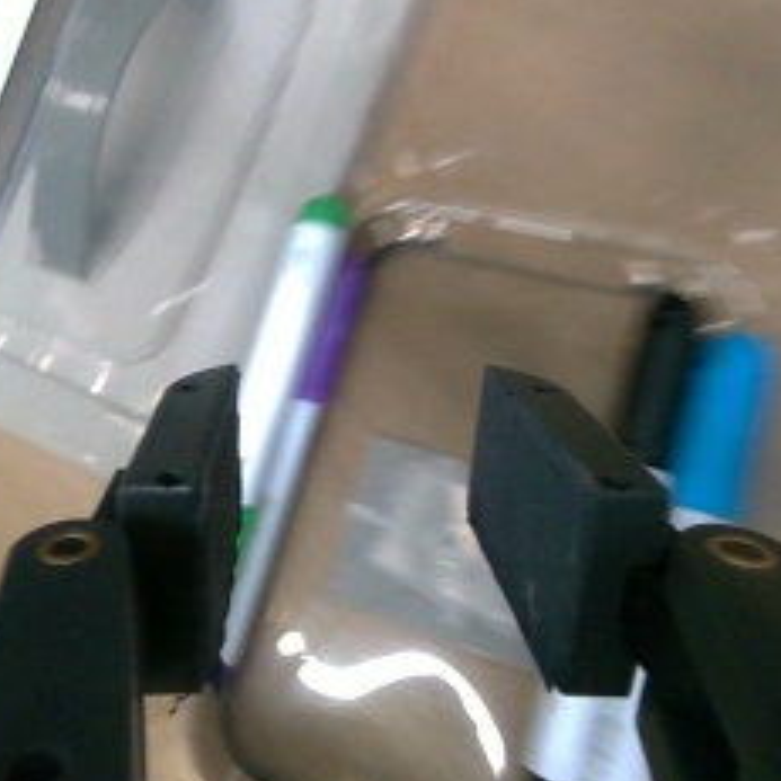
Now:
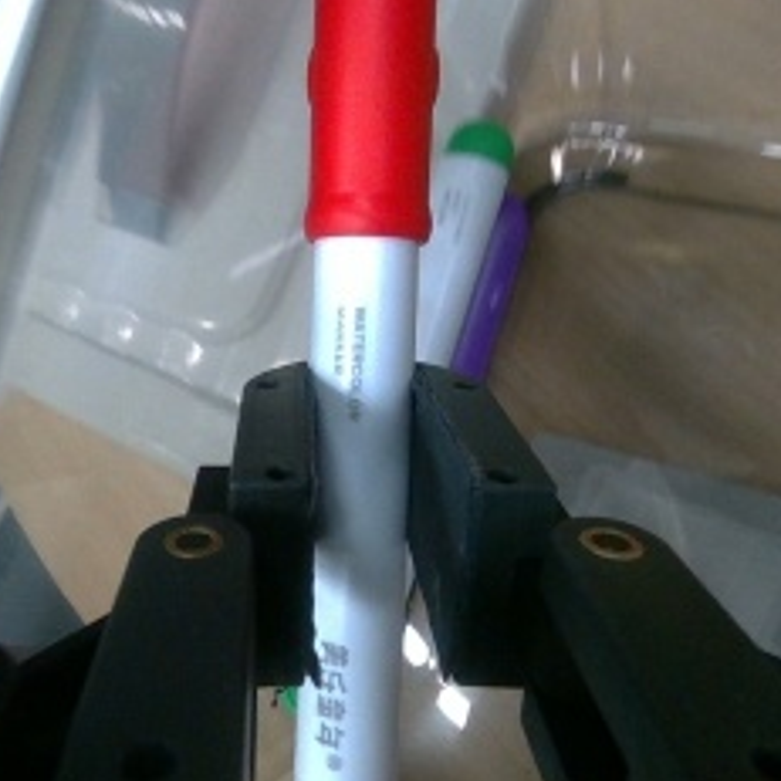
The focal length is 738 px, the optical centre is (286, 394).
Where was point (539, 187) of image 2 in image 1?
[374, 249]
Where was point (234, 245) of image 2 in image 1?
[142, 285]
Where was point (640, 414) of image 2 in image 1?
[447, 423]
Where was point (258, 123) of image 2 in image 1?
[164, 190]
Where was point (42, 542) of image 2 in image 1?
out of view
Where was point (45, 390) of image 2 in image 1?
out of view
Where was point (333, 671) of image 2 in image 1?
hidden
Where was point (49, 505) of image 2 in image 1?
out of view
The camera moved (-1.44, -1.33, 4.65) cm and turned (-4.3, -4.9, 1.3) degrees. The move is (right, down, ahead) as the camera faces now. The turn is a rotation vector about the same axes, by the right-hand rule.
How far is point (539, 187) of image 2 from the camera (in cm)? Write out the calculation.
Match in image 1: (374, 249)
Lens distortion: small
Without the rotation = (374, 249) rotated by (4.3, 4.9, -1.3) degrees = (437, 185)
Parallax in x = 437 - 539 = -102 px
Pixels from centre = 437 - 286 = 151 px
Depth = (focal length * move right - pixels from centre * move ahead) / parallax = (738 * (-1.44) - 151 * 4.65) / (-102) = (-1062.72 - 702.15) / (-102) = -1764.87 / (-102) = 17.3 cm
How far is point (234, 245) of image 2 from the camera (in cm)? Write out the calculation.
Match in image 1: (142, 285)
Lens distortion: small
Without the rotation = (142, 285) rotated by (4.3, 4.9, -1.3) degrees = (202, 232)
Parallax in x = 202 - 234 = -32 px
Pixels from centre = 202 - 286 = -84 px
Depth = (focal length * move right - pixels from centre * move ahead) / parallax = (738 * (-1.44) - (-84) * 4.65) / (-32) = (-1062.72 - (-390.6)) / (-32) = -672.12 / (-32) = 21.0 cm
